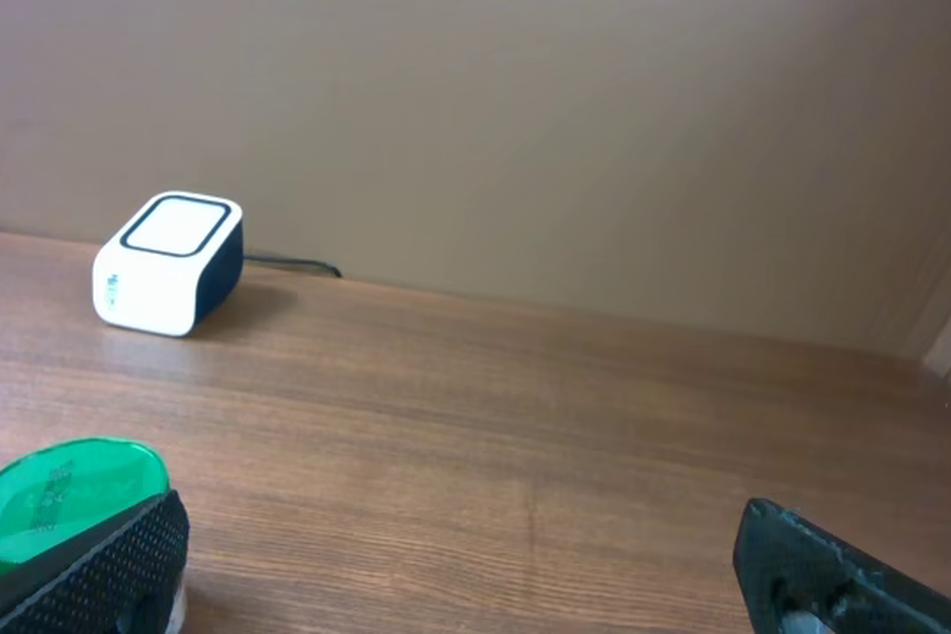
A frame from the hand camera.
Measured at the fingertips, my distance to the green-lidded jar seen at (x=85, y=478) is 19.6 centimetres.
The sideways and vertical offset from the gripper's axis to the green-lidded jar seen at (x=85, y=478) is 14.8 centimetres left and 7.9 centimetres down.
